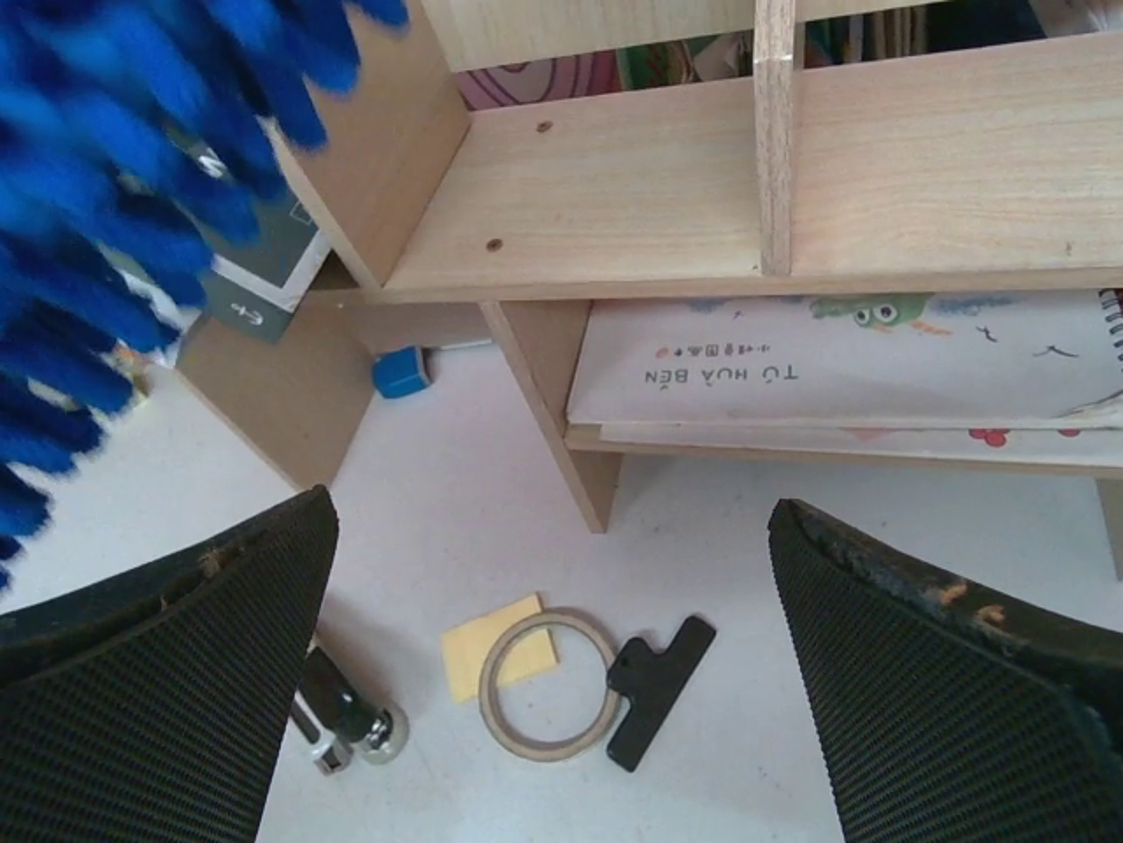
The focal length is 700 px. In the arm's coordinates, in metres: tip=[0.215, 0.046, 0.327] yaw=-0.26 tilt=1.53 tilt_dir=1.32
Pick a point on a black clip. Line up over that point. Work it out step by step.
Black clip: at (658, 685)
Where the gripper would land: (702, 790)
Offset right in the picture ≈ -0.020 m
Offset up in the picture ≈ 0.058 m
Picture right, in the arm's axes = (cos(yaw), sin(yaw)) = (cos(-0.26), sin(-0.26)) = (0.966, -0.257)
Picture up, in the arm's axes = (-sin(yaw), cos(yaw)) = (0.257, 0.966)
Move = offset right × picture right + offset up × picture up = -0.020 × (0.966, -0.257) + 0.058 × (0.257, 0.966) = (-0.004, 0.061) m
New position = tip + move = (0.215, 0.046) + (-0.004, 0.061) = (0.211, 0.107) m
Length of the move = √((-0.004)² + 0.061²) = 0.061 m
Lined up to begin with (within 0.02 m)? 0.061 ≥ 0.02, so no
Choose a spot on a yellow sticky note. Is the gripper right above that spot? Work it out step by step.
Yellow sticky note: at (467, 652)
Where the gripper would land: (702, 790)
Offset right in the picture ≈ -0.152 m
Offset up in the picture ≈ 0.091 m
Picture right, in the arm's axes = (cos(yaw), sin(yaw)) = (cos(-0.26), sin(-0.26)) = (0.966, -0.257)
Picture up, in the arm's axes = (-sin(yaw), cos(yaw)) = (0.257, 0.966)
Move = offset right × picture right + offset up × picture up = -0.152 × (0.966, -0.257) + 0.091 × (0.257, 0.966) = (-0.123, 0.127) m
New position = tip + move = (0.215, 0.046) + (-0.123, 0.127) = (0.092, 0.173) m
Length of the move = √((-0.123)² + 0.127²) = 0.177 m
Lined up (within 0.02 m)? 0.177 ≥ 0.02, so no
